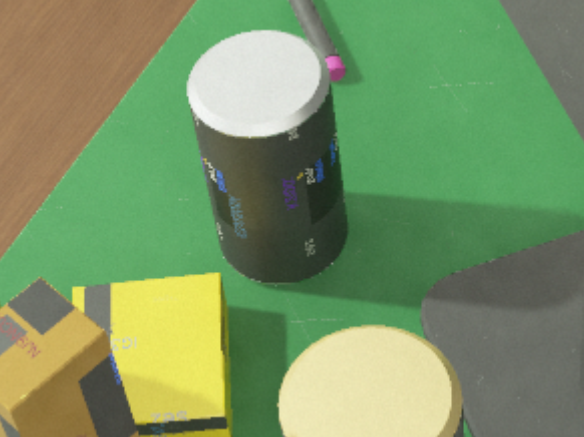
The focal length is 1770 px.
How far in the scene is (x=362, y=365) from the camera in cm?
72.0

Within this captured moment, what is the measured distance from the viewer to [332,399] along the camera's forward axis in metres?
0.712

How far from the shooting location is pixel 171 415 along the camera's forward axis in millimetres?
810

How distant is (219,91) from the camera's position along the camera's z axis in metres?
0.805

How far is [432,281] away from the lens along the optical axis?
87.8 centimetres

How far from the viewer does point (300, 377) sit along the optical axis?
72.0 cm

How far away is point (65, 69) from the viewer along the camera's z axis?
85.16 inches

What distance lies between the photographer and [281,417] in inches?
28.04
